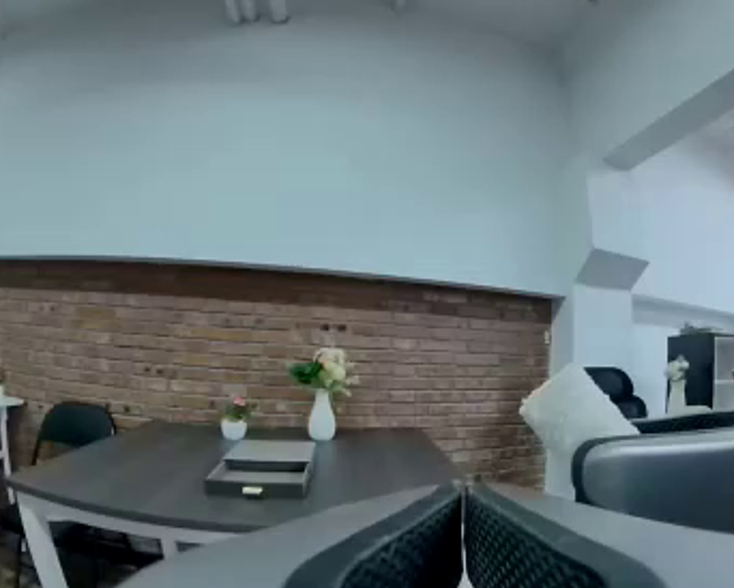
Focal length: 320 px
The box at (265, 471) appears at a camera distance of 0.81 metres.
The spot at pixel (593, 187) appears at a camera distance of 1.27 metres.
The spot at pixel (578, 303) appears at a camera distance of 1.33 metres.
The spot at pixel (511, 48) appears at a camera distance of 1.65 metres.
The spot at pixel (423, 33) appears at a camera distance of 1.59 metres.
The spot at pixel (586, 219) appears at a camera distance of 1.26 metres.
